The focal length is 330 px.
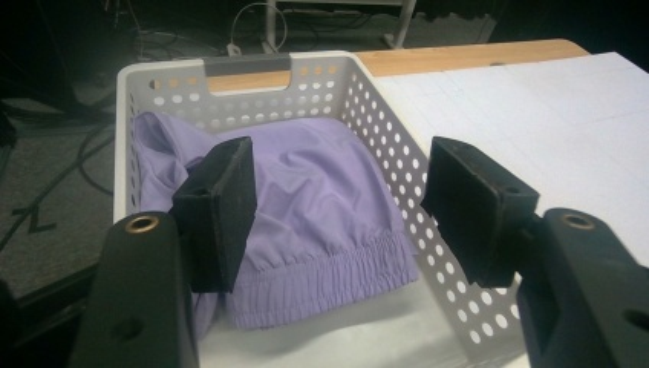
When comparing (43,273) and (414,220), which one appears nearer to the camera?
(414,220)

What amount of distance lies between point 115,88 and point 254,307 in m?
1.486

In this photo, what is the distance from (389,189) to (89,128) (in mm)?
1325

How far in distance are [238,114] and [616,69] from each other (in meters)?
0.680

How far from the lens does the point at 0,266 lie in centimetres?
87.3

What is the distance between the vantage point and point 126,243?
0.067 meters

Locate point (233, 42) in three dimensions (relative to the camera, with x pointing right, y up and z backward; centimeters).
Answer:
(-46.6, 72.3, -168.5)

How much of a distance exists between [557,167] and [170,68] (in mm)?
428

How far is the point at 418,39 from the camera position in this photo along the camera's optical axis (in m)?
2.086

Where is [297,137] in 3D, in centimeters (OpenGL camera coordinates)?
(-2.5, 4.3, -30.4)

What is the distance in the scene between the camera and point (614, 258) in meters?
0.062

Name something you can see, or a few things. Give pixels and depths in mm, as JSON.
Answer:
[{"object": "purple garment", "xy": [306, 207], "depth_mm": 243}]

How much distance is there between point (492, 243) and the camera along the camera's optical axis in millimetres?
79

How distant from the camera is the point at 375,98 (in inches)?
11.66

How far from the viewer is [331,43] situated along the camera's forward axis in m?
1.878

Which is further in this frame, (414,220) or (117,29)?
(117,29)

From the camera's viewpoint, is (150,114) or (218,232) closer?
(218,232)

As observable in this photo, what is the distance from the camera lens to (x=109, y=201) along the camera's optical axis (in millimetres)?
1038
